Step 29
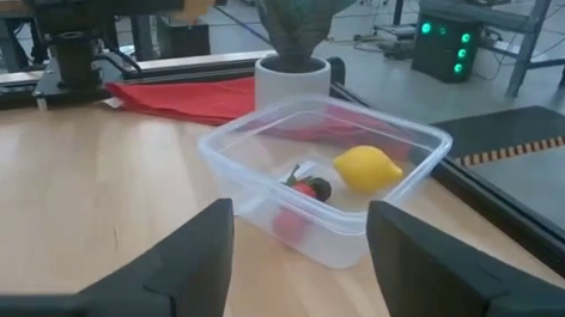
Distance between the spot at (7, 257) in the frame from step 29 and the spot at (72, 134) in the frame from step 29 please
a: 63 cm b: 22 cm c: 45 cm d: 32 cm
b
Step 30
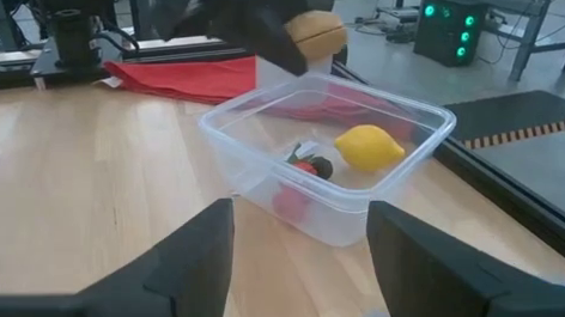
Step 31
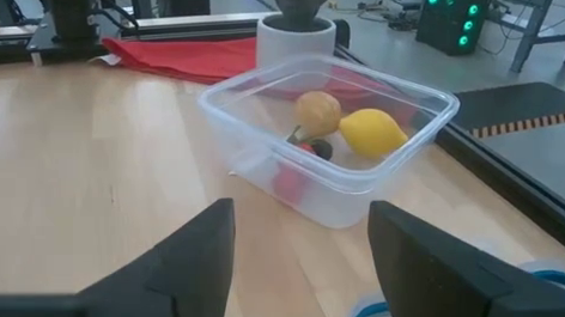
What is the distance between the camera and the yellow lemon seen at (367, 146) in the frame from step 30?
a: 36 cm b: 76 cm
a
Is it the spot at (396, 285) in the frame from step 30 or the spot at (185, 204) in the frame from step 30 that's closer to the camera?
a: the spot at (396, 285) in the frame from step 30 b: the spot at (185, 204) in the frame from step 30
a
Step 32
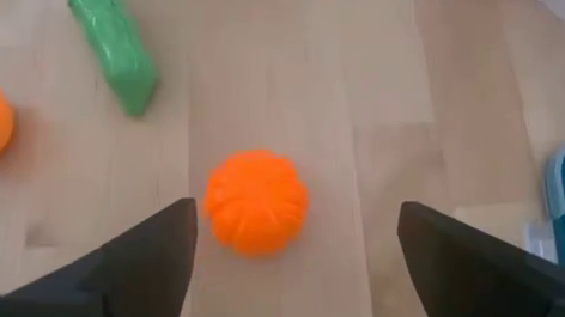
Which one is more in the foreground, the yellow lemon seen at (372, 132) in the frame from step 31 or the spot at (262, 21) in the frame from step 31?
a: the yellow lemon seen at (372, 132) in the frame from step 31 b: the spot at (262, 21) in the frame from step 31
a
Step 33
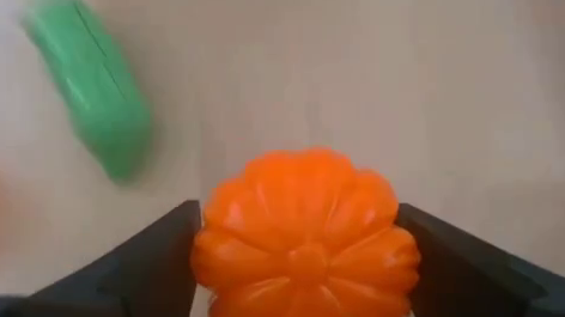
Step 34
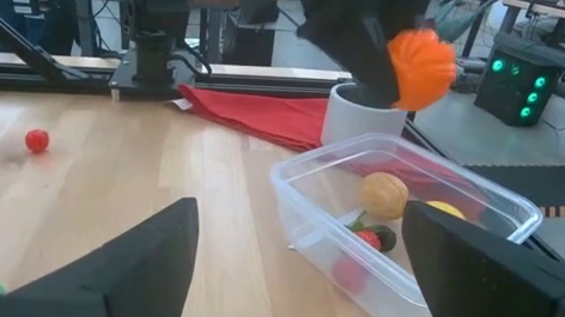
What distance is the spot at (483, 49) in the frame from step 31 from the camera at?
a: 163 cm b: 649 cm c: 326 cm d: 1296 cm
c
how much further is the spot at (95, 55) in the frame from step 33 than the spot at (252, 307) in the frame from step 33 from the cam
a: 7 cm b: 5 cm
a
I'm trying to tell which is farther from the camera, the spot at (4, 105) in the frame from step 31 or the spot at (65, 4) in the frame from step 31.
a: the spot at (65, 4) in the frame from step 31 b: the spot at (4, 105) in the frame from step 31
a
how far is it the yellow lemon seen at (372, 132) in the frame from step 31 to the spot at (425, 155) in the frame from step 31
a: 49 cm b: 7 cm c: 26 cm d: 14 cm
b
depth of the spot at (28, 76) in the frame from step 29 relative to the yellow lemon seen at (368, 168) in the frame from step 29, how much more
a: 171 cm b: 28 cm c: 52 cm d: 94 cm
b
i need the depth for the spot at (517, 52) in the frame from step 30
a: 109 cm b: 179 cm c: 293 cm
c
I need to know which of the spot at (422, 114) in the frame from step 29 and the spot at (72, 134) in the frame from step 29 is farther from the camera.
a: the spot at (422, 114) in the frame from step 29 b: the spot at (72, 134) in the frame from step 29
a
